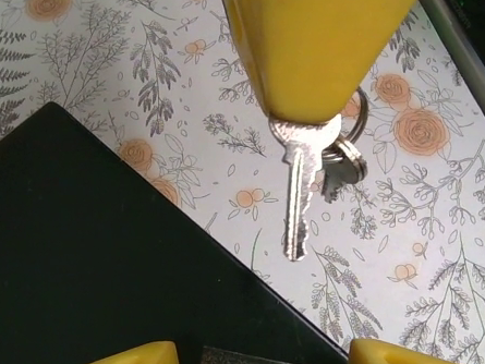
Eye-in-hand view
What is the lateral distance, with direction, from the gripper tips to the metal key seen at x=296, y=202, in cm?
0.7 centimetres right.
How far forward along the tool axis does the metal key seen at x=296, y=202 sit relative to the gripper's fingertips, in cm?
1.2 centimetres.
